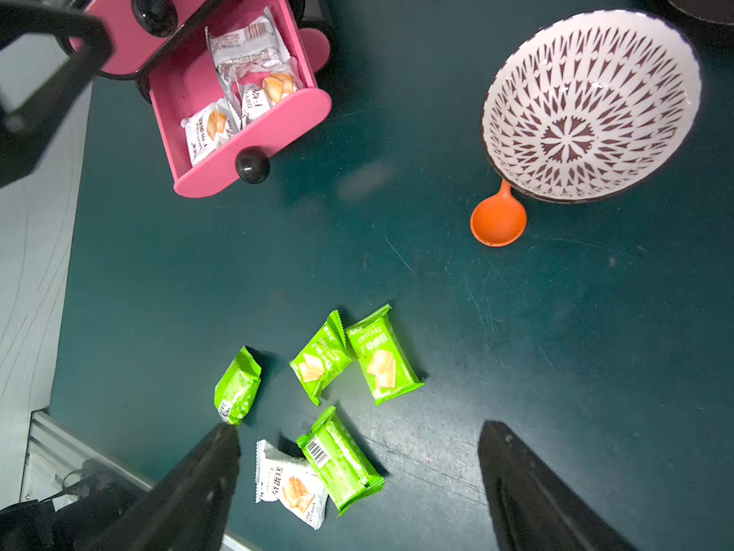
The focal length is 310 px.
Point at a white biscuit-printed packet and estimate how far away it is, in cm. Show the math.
Location: (286, 480)
Endpoints: (256, 469), (326, 501)
Size in pixels = sqrt((326 - 256)**2 + (501 - 469)**2) = 77 px
True size ~ 7.9 cm
Distance from the camera = focal length * true size / size in pixels = 310 * 7.9 / 77 = 31.8 cm
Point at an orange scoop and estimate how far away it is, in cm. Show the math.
Location: (497, 215)
Endpoints: (482, 201), (518, 237)
Size in pixels = sqrt((518 - 482)**2 + (237 - 201)**2) = 51 px
True size ~ 4.1 cm
Distance from the camera = focal length * true size / size in pixels = 310 * 4.1 / 51 = 24.9 cm
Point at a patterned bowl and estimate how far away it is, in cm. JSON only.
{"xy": [592, 102], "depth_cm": 22.9}
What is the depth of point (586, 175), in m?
0.225
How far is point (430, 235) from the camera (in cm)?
29.0
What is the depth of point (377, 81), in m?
0.331
